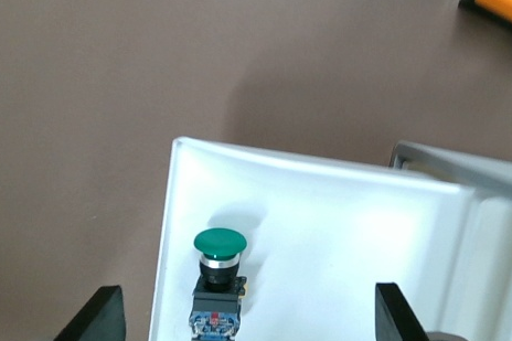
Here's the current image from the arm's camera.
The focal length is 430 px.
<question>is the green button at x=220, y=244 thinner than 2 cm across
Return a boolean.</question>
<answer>false</answer>
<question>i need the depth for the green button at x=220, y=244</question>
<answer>29.9 cm.</answer>
